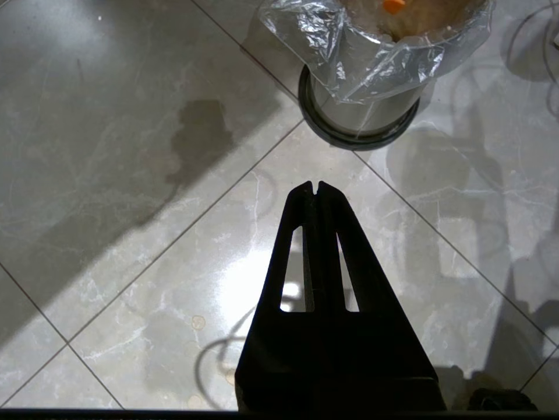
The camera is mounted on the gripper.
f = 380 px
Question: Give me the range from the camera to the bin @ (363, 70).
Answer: About 423 mm

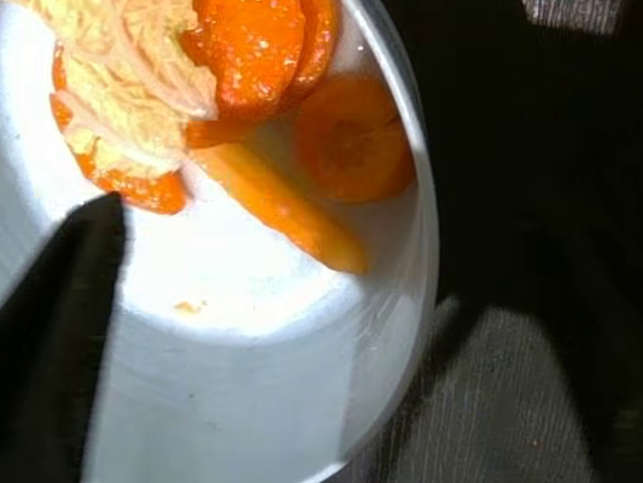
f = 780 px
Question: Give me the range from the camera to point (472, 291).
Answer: About 169 mm

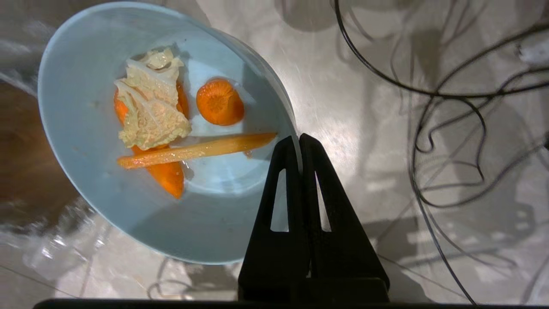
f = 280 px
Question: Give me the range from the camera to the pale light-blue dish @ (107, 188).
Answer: About 145 mm

